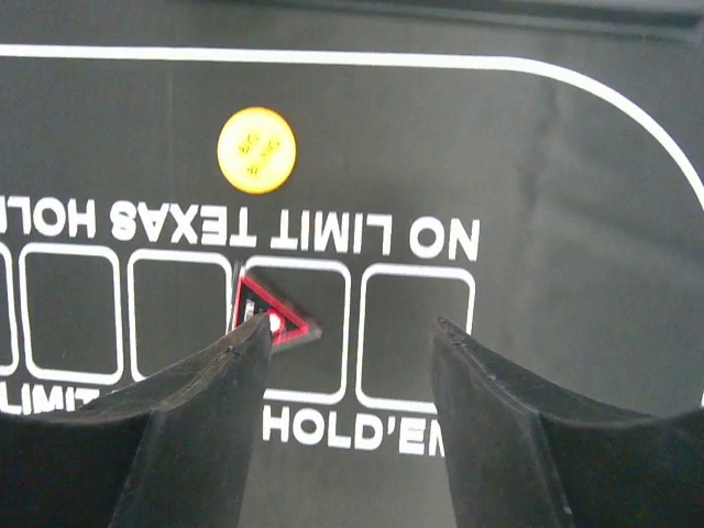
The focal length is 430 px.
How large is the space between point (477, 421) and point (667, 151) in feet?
0.813

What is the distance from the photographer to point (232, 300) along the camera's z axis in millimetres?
286

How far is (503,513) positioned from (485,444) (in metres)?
0.012

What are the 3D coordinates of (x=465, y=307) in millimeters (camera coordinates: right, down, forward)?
(72, 25, 275)

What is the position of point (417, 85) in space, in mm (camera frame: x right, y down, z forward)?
(39, -109, 256)

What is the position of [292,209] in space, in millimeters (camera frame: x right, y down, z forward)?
(-38, -37, 274)

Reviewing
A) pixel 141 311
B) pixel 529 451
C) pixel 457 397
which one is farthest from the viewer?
pixel 141 311

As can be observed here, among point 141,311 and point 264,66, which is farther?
point 141,311

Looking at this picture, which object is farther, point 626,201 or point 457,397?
point 626,201

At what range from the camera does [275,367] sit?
0.956 ft

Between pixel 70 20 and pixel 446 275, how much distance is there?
28.4 cm

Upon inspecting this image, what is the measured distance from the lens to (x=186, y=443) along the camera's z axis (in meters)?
0.074

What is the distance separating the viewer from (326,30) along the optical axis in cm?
25.6

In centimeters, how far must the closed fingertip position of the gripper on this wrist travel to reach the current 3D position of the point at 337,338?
13.8

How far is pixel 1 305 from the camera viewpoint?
0.301m

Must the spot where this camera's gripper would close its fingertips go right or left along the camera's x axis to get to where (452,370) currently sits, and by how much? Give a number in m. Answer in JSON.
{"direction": "right", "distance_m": 0.027}

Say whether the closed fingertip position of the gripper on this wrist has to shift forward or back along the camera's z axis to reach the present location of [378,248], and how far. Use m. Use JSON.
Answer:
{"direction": "forward", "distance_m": 0.124}

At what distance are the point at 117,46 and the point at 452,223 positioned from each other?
23.7 centimetres

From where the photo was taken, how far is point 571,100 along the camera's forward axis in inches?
9.88

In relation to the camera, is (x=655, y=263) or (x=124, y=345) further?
(x=124, y=345)

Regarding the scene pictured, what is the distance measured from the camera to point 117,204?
28.3cm

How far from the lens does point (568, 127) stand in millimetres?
253

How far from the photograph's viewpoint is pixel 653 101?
9.74 inches

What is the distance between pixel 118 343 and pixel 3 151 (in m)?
0.148

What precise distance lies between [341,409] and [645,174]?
9.44 inches

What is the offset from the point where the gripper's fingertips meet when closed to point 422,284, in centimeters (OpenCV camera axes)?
(4.6, -1.0, 12.6)

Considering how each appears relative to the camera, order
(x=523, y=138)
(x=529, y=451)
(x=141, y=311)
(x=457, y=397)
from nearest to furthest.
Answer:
(x=529, y=451) → (x=457, y=397) → (x=523, y=138) → (x=141, y=311)
